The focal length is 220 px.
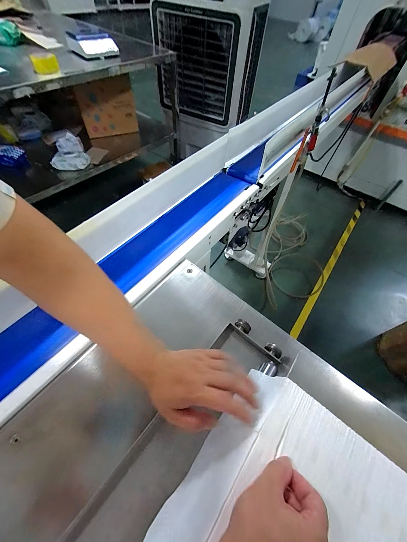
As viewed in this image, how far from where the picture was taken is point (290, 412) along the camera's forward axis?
29.3 centimetres

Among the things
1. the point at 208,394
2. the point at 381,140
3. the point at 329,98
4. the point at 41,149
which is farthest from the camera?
the point at 381,140

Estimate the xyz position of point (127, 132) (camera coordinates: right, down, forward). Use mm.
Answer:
(-532, -965, 1535)

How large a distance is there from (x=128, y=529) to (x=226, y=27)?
194.8 cm

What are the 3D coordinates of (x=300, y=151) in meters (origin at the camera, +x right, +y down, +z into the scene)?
(0.353, -0.436, 0.808)

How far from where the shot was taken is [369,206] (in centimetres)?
187.3

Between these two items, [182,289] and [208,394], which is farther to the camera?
[182,289]

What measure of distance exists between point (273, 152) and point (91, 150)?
124.2cm

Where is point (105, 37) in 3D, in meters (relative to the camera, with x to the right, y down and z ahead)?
(-0.485, -1.156, 1.100)

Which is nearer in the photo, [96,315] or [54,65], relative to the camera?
[96,315]

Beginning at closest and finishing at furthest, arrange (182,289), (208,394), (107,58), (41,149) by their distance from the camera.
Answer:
(208,394) < (182,289) < (107,58) < (41,149)

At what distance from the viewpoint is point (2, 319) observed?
15.05 inches

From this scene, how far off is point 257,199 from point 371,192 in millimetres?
1696

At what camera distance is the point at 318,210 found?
207.2 cm

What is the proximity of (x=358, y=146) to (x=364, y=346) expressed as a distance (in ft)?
4.76

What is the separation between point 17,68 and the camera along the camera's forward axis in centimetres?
117.9

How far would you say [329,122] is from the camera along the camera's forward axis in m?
1.01

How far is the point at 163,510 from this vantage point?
0.27 meters

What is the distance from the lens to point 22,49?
3.724 feet

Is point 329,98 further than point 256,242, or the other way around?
point 256,242

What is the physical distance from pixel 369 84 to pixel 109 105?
4.990 ft

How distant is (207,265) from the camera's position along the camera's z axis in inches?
25.44

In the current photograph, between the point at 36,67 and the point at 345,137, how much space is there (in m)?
1.91
